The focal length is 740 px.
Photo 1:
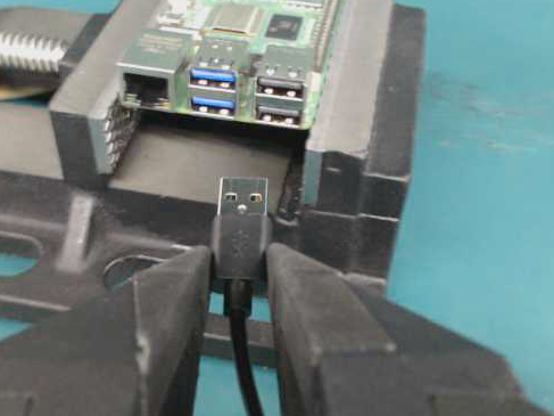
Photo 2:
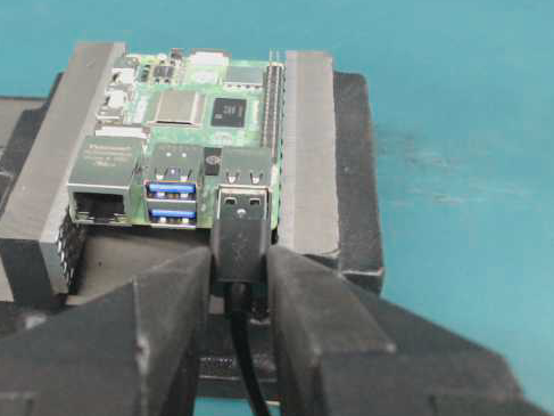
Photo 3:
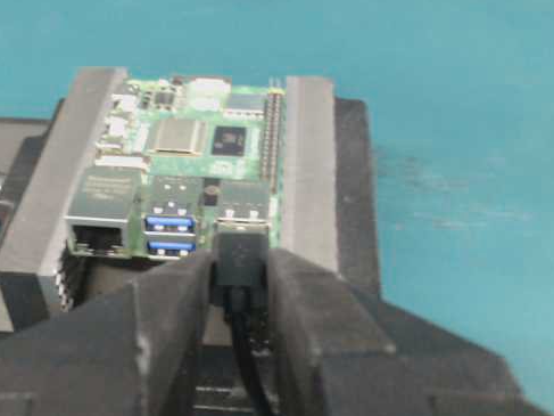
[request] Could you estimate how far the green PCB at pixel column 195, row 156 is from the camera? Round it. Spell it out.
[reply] twenty-three centimetres
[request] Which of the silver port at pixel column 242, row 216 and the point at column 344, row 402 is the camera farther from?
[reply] the silver port at pixel column 242, row 216
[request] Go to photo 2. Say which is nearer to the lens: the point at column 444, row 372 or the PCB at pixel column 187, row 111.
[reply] the point at column 444, row 372
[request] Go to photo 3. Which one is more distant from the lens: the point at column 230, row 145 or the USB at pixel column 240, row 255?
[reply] the point at column 230, row 145
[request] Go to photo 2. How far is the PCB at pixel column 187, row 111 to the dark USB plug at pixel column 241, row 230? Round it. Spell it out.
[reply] eight centimetres
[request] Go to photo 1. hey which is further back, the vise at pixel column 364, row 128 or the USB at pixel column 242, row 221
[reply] the vise
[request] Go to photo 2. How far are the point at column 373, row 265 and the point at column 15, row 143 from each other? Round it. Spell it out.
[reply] twelve centimetres
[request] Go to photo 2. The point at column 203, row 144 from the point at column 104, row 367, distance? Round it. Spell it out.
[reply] fifteen centimetres
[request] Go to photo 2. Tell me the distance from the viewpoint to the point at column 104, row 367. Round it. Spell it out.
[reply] eight centimetres
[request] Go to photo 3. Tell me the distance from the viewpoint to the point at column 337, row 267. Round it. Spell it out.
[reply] twenty centimetres
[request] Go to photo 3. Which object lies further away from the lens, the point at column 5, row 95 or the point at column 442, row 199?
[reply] the point at column 5, row 95
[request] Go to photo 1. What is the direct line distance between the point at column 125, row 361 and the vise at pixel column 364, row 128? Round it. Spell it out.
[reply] fourteen centimetres
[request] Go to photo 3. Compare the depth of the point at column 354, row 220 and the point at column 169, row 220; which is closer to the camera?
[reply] the point at column 169, row 220
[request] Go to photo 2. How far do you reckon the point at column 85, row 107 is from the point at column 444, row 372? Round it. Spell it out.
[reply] eighteen centimetres
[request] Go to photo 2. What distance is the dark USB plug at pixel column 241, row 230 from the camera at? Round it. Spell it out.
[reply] seventeen centimetres
